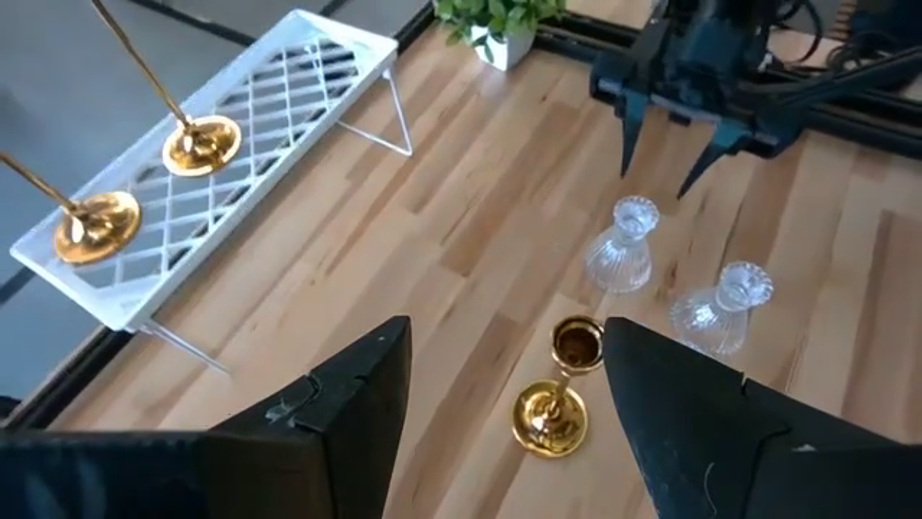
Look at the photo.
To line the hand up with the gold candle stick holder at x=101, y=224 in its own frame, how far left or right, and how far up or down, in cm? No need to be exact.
Left: 30 cm; down: 4 cm.

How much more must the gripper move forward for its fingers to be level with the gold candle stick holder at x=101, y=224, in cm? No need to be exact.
25 cm.

